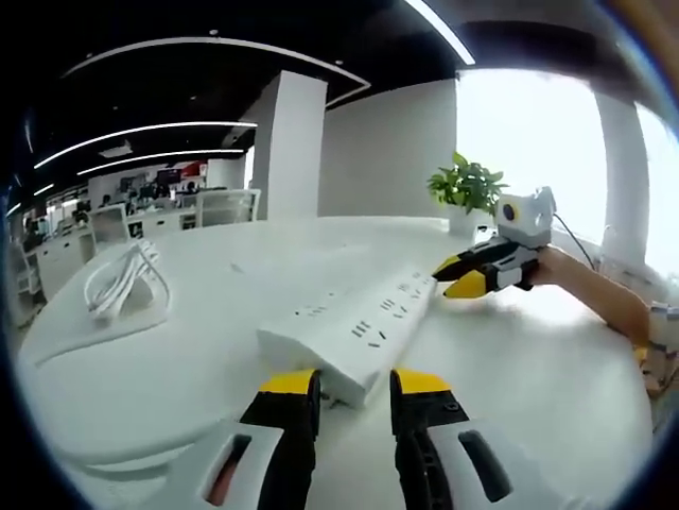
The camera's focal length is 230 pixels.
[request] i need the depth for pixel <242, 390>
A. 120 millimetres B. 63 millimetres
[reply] A
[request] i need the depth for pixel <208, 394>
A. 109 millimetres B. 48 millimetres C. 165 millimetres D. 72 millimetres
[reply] A
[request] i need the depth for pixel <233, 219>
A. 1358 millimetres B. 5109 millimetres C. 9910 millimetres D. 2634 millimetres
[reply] A
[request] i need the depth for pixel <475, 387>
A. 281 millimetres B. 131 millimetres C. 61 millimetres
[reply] B
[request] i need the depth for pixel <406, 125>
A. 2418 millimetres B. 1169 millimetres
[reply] A
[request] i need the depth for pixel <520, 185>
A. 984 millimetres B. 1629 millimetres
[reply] B
